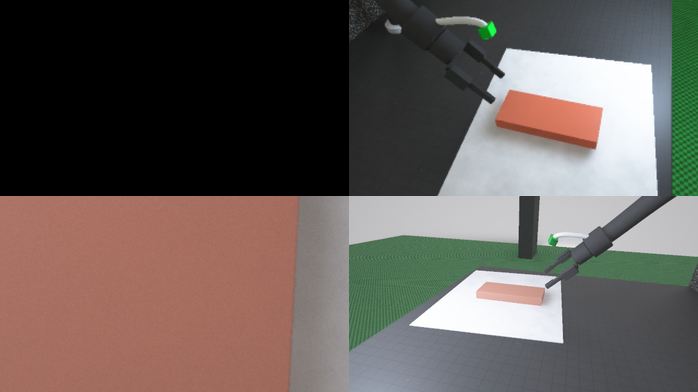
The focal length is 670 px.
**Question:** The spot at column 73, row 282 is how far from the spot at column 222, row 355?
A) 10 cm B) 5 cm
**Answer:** B) 5 cm

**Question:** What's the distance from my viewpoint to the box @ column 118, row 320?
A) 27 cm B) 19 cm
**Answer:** B) 19 cm

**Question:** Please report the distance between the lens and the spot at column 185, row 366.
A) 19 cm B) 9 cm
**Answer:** A) 19 cm

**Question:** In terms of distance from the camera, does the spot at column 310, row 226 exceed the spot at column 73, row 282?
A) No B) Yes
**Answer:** B) Yes

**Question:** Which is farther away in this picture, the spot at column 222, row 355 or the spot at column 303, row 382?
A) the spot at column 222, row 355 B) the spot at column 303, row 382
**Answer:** B) the spot at column 303, row 382

